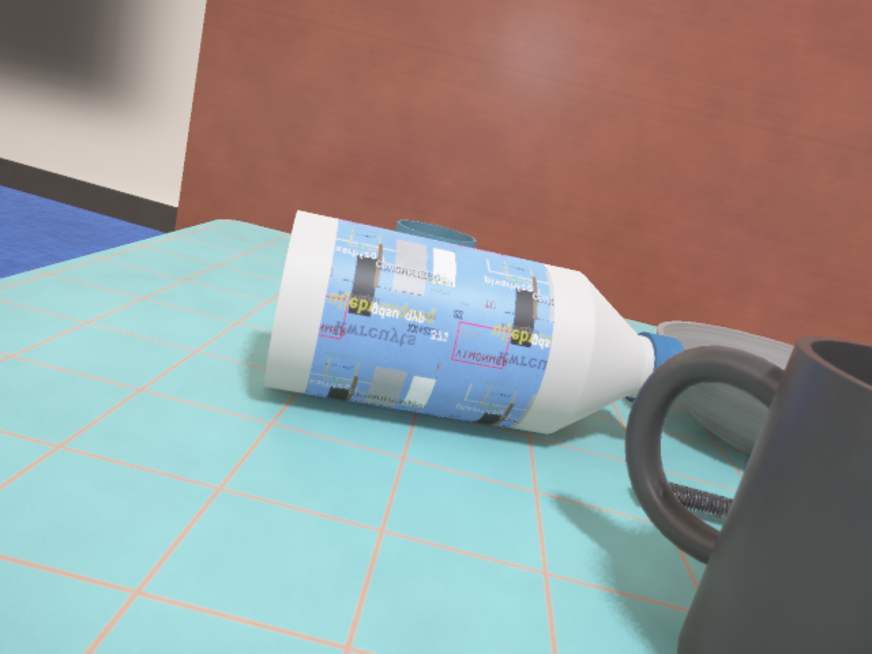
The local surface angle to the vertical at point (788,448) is 0°.
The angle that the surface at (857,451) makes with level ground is 90°.
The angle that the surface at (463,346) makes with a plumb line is 8°.
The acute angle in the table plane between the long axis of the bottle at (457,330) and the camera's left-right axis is 8°.
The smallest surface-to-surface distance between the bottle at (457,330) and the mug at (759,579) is 0.048 m.
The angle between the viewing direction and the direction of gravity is 75°.
